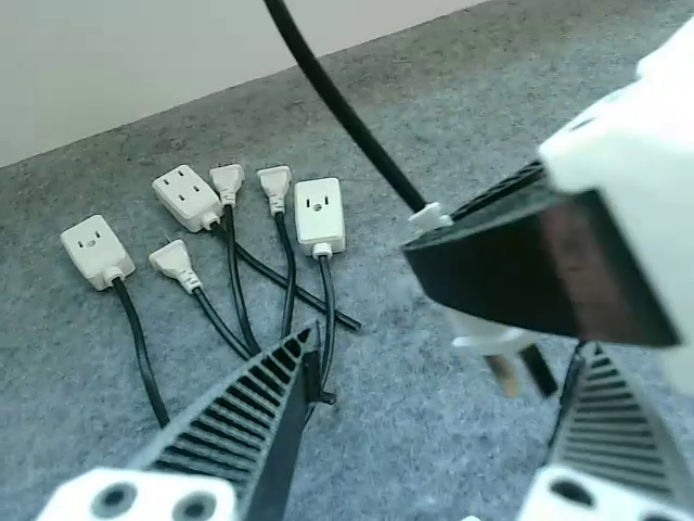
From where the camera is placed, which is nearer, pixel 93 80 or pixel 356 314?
pixel 356 314

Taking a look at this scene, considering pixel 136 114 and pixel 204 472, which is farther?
pixel 136 114

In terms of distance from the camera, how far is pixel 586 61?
0.393 m

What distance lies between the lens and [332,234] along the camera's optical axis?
29.3cm

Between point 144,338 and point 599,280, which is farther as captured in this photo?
point 144,338

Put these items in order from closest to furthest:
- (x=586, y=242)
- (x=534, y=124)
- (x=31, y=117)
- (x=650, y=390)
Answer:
1. (x=586, y=242)
2. (x=650, y=390)
3. (x=534, y=124)
4. (x=31, y=117)

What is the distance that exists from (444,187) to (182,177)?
0.578ft

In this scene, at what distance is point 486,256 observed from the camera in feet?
0.293

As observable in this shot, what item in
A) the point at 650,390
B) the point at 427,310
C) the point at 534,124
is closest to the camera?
the point at 650,390

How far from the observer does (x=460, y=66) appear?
1.350 ft

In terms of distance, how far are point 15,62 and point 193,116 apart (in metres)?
0.134

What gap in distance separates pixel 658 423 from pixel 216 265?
26.2 centimetres

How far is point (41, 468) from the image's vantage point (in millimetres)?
243

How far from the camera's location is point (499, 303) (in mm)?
91

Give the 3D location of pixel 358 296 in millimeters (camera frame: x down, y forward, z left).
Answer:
(20, 278, -7)

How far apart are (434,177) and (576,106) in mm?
123

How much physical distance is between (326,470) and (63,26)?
37.3cm

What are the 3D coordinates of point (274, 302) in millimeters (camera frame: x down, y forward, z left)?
(24, 284, 41)

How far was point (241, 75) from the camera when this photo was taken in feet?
1.451

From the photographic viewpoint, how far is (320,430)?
0.768 ft

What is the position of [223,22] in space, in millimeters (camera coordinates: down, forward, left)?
(-200, 412, 102)

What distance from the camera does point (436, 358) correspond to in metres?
0.248

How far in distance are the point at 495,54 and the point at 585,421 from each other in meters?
0.394
